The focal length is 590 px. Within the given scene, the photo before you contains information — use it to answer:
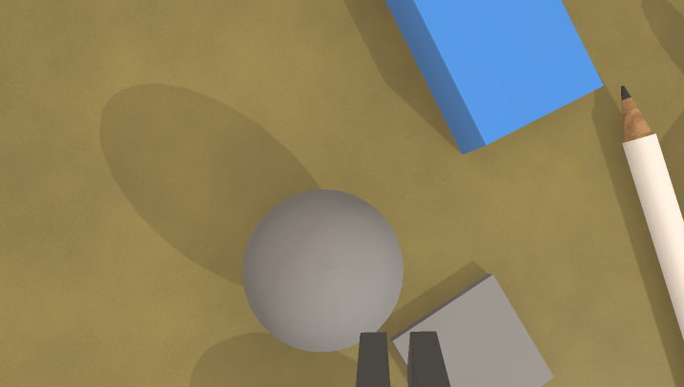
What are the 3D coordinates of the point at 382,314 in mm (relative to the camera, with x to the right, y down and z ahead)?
(13, 40, 196)

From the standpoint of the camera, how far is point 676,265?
24.6cm

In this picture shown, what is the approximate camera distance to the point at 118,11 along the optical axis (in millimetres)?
237

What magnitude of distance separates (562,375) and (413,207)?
0.314 feet

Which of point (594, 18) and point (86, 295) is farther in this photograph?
point (594, 18)

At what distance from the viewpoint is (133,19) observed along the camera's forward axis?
0.779 feet

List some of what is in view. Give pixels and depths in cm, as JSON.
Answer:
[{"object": "tile", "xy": [482, 350], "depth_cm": 24.0}, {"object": "ball", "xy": [322, 270], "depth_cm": 18.3}, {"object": "marker", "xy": [678, 263], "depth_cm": 24.6}]

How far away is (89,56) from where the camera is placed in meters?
0.234

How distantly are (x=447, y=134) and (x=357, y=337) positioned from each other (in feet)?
0.325

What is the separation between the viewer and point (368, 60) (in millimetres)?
248

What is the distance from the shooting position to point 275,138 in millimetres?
241

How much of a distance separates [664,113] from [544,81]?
0.077 m

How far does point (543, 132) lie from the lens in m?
0.256

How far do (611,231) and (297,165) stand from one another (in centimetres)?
14.0

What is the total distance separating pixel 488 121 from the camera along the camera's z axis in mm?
224

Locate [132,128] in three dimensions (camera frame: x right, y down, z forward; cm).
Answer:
(-8.2, -2.5, 23.5)

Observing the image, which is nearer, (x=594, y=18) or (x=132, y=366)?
(x=132, y=366)
